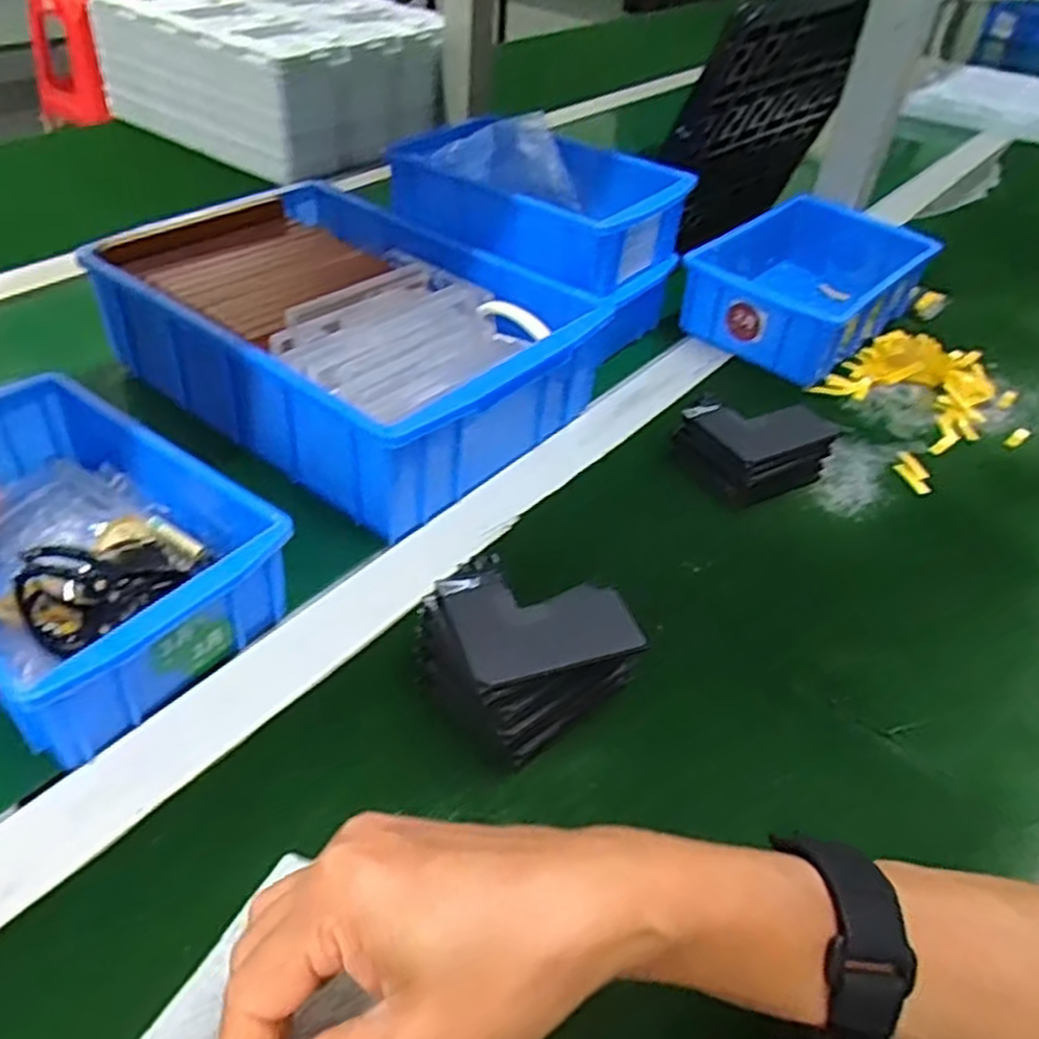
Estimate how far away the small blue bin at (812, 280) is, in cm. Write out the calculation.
Endpoints: (690, 252), (875, 336)
Real size: about 17.3 cm
Size in the image = sqrt((875 - 690)^2 + (336 - 252)^2) = 203 px
Focal length: about 840 px
Distance = focal length * real size / size in the image = 840 * 17.3 / 203 = 71.6 cm
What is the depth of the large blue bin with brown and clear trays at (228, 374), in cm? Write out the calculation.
Endpoints: (83, 248), (544, 441)
Real size: about 33.1 cm
Size in the image = sqrt((544 - 83)^2 + (441 - 248)^2) = 500 px
Distance = focal length * real size / size in the image = 840 * 33.1 / 500 = 55.6 cm
